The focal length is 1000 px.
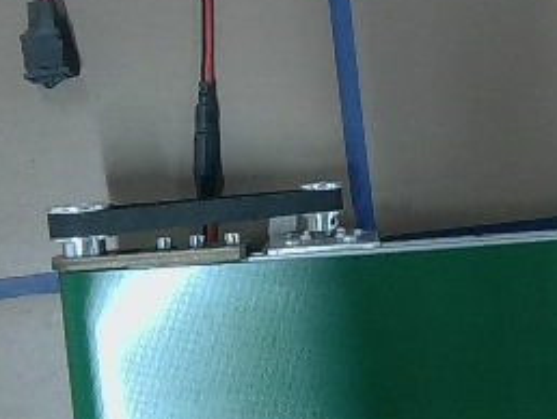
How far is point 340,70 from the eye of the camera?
479 mm

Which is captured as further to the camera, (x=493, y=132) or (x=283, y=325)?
(x=493, y=132)

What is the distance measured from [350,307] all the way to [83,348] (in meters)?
0.113

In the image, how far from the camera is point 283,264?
416 millimetres

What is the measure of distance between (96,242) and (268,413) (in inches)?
3.99

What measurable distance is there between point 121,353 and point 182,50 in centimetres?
14.9

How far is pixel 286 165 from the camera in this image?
1.587 feet

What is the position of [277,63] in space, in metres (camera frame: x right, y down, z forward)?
(0.000, -0.069, 0.480)

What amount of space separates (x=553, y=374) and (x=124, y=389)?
181mm

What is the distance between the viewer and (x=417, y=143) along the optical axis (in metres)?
0.479

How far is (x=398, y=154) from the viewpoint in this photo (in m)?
0.480

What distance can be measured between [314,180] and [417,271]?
9.1 cm

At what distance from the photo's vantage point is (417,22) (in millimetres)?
475

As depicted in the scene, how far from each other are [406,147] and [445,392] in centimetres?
12.5

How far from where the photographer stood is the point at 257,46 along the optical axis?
18.91 inches

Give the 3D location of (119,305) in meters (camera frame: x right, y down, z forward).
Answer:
(-0.065, 0.040, 0.422)

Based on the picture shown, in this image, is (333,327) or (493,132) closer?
(333,327)

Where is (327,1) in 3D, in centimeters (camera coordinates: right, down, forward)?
(2.3, -9.8, 47.7)

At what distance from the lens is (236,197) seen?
43.6cm

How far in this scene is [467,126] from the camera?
18.80 inches

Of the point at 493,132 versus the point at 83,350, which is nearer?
the point at 83,350
